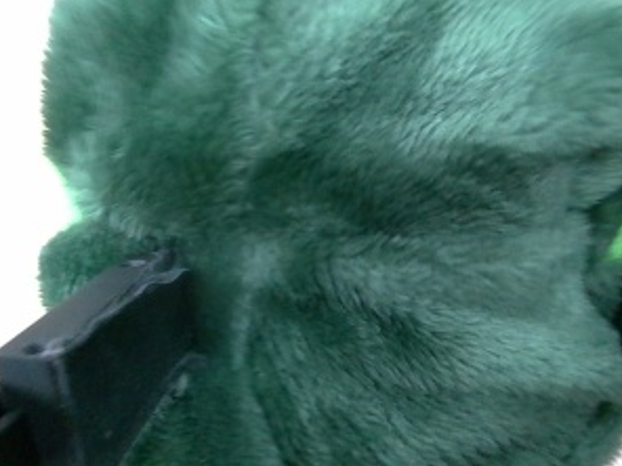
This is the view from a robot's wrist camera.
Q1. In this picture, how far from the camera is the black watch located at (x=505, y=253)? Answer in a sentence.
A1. There isn't a black watch in this view.

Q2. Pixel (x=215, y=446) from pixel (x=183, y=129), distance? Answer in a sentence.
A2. The estimated distance from pixel (x=183, y=129) to pixel (x=215, y=446) is 61 millimetres.

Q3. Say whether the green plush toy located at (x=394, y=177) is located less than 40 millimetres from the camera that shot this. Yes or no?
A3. No.

